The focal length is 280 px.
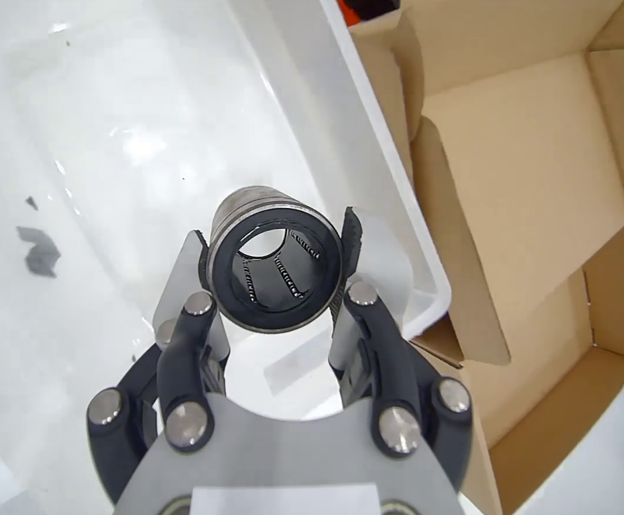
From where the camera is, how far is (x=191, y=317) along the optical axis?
0.08 meters

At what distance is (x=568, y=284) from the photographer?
380mm

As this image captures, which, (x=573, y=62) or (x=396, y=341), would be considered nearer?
(x=396, y=341)

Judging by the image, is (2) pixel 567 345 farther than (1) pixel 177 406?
Yes

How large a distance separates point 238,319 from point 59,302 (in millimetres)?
175

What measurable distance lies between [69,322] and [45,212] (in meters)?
0.08

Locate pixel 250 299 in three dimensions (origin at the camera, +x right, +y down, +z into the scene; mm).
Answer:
(-22, 14, 98)

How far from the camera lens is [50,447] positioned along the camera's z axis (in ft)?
0.63

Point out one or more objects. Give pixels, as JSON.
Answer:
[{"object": "bearing", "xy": [275, 272]}, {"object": "clear bin", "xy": [372, 111]}]

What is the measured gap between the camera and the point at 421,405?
73mm

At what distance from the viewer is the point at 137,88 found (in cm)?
18.3

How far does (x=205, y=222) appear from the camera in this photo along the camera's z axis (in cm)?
21.0

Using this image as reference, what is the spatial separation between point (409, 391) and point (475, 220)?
0.21m

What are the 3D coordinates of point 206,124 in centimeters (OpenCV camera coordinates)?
(-8.2, -10.1, 20.2)

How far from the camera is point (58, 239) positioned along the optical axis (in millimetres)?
179

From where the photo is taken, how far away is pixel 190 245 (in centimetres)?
10.2

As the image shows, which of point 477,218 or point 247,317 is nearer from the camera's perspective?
point 247,317

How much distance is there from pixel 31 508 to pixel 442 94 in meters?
0.45
